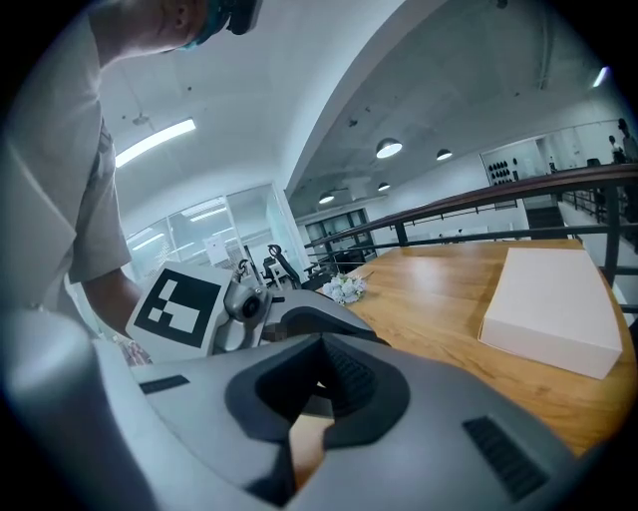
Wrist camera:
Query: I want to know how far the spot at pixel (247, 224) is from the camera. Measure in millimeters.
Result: The spot at pixel (247, 224) has a depth from the camera of 3862 mm.
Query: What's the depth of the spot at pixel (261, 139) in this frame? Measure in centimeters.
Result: The camera is separated from the spot at pixel (261, 139) by 226.6 cm.
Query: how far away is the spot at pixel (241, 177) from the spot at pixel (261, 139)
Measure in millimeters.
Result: The direct distance between the spot at pixel (261, 139) and the spot at pixel (241, 177) works out to 855 mm.
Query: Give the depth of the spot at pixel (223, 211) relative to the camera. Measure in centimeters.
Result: The camera is separated from the spot at pixel (223, 211) by 240.2 cm.
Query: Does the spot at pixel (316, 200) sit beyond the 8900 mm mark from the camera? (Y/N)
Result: N
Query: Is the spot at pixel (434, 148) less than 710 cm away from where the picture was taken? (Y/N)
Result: Y
